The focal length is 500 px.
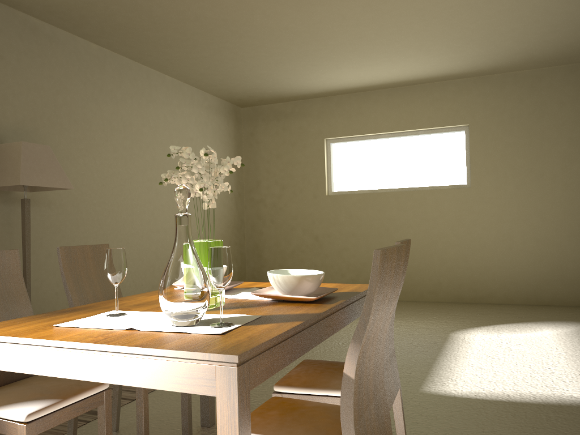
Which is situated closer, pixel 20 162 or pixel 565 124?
pixel 20 162

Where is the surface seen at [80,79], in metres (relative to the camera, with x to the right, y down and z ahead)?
(-2.05, -1.35, 4.91)

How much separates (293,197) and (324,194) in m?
0.50

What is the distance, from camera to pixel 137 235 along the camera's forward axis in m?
5.60

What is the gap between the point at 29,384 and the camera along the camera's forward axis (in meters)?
1.99

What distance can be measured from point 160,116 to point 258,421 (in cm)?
507

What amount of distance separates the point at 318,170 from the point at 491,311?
121 inches

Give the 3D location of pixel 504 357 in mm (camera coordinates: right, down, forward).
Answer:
(1703, 1109, 3989)

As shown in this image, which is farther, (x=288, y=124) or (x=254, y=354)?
(x=288, y=124)

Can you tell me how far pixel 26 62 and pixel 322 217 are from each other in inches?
172

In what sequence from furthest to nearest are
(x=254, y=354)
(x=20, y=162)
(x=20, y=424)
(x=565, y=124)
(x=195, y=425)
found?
(x=565, y=124) → (x=20, y=162) → (x=195, y=425) → (x=20, y=424) → (x=254, y=354)

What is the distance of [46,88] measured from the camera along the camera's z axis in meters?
4.53

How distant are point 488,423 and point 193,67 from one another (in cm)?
485

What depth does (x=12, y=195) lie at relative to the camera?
13.7ft

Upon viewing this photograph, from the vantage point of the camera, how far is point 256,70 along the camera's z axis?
6.11 metres

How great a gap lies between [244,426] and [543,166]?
20.4 feet

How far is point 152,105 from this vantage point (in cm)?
592

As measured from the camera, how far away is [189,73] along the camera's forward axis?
617 cm

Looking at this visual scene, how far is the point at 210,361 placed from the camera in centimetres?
119

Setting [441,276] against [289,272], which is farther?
[441,276]

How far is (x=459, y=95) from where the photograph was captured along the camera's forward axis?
22.0ft

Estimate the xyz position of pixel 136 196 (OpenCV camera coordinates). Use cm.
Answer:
(-171, -24, 561)

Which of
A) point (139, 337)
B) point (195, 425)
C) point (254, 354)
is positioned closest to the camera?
point (254, 354)
